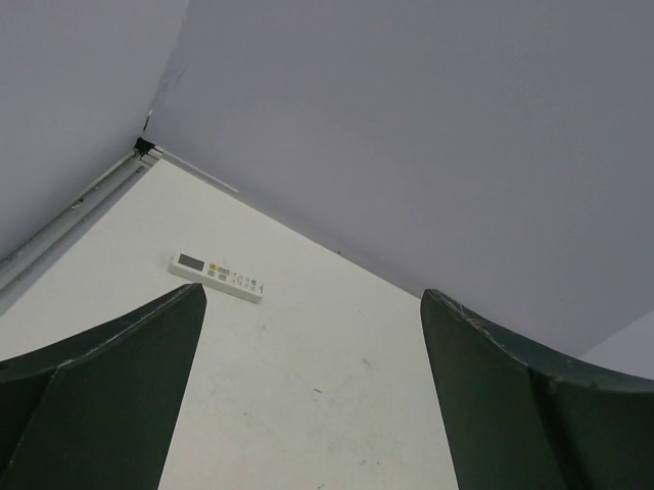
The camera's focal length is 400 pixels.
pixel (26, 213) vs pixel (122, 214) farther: Pixel (122, 214)
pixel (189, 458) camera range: 43.2 cm
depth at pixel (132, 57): 56.7 cm
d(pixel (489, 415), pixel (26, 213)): 59.3 cm
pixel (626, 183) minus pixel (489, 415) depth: 66.6 cm
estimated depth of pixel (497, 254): 89.0 cm
